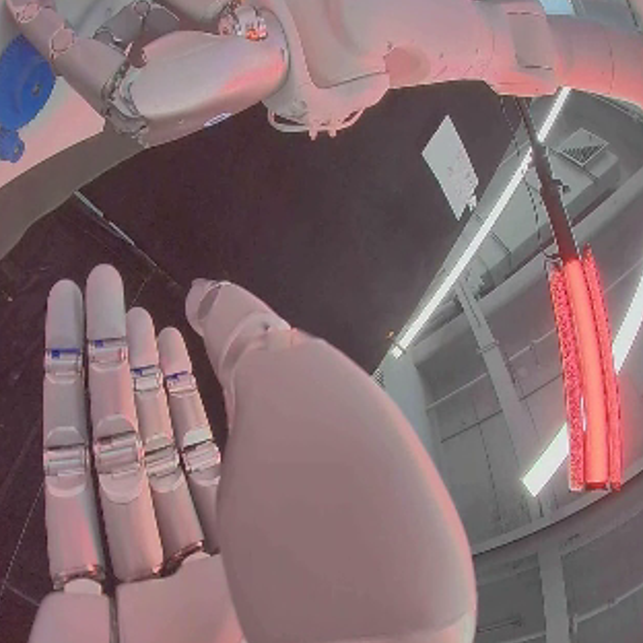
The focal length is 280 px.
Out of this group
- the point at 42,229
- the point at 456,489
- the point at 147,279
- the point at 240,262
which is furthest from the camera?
the point at 456,489

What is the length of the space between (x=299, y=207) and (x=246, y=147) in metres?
0.239

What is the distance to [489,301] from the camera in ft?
9.464

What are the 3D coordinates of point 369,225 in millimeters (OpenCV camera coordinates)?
(186, -288, 1041)

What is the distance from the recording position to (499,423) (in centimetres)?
250.1

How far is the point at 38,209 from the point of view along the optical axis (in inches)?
7.26

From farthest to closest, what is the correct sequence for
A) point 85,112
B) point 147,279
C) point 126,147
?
point 147,279 > point 126,147 > point 85,112

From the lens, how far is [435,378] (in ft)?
10.863

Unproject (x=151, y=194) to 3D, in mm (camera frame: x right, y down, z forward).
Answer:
(-503, -339, 733)

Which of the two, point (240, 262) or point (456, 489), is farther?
point (456, 489)

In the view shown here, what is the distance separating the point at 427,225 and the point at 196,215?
882 mm

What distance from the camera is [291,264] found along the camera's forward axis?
99.3cm

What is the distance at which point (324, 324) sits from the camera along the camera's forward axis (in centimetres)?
109.6

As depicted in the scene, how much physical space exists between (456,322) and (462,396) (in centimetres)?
70.4

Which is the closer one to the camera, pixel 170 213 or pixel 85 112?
pixel 85 112

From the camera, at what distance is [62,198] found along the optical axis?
0.226 m

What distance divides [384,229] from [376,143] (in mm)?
259

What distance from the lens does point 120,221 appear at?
734mm

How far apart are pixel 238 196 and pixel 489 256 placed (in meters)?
3.722

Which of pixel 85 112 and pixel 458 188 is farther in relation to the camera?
pixel 458 188

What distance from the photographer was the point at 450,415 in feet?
9.848

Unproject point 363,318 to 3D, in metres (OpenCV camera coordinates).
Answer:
(0.172, -0.012, 1.140)

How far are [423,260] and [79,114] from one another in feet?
3.857
